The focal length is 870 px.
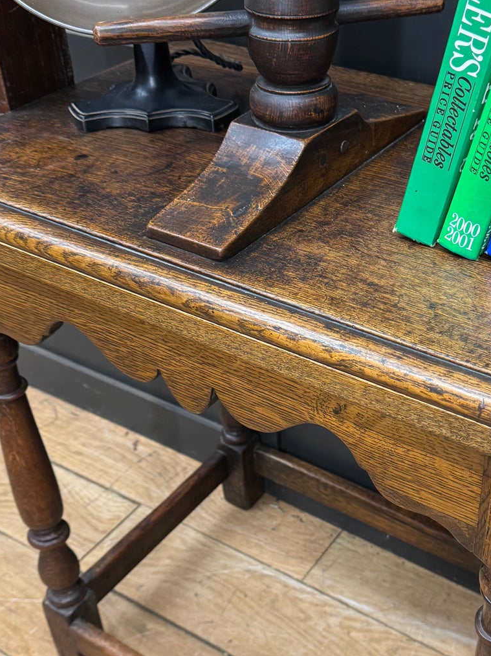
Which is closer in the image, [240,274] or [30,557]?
[240,274]

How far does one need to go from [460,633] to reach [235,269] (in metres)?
0.96

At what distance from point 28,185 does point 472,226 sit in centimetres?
46

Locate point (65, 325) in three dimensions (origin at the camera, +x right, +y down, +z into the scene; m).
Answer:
(-0.40, 0.00, 1.99)

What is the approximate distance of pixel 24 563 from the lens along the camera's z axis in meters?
1.65

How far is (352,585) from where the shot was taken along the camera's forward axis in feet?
5.08

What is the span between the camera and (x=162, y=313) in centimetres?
80

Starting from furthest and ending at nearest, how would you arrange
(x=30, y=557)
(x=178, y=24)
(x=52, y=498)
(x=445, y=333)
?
1. (x=30, y=557)
2. (x=52, y=498)
3. (x=178, y=24)
4. (x=445, y=333)

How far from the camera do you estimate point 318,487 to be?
5.04ft

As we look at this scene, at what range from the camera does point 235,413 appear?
86 cm

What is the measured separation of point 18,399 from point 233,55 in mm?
548

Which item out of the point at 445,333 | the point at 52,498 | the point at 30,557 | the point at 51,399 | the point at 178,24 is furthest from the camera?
the point at 51,399

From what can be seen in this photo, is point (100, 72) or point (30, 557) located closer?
point (100, 72)

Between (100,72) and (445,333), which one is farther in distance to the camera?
(100,72)

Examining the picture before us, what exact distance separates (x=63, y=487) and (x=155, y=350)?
1.00 m

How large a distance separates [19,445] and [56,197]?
0.44 metres

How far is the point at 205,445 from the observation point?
1.83m

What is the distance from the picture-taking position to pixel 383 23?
1.16 meters

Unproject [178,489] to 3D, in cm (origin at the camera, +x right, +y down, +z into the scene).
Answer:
(-12, 29, 156)

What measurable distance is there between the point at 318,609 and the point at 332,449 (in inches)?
11.5

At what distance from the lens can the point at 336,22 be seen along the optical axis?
839 mm

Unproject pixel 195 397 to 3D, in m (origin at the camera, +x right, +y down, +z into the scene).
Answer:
(-0.05, 0.07, 0.90)

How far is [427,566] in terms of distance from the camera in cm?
157
